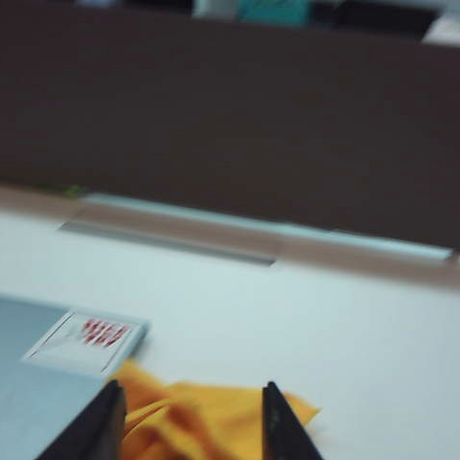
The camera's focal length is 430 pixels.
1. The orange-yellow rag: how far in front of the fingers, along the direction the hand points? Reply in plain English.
Approximately 159 mm.
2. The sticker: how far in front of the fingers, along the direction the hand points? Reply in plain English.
Approximately 264 mm.
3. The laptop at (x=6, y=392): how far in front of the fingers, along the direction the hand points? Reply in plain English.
Approximately 191 mm.
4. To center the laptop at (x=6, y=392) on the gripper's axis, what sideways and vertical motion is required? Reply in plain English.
To line the gripper up with the laptop at (x=6, y=392) in its own frame, it should move 201 mm to the left and 248 mm down.
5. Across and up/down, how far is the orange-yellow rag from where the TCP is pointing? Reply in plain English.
Shift it 41 mm to the left and 238 mm down.
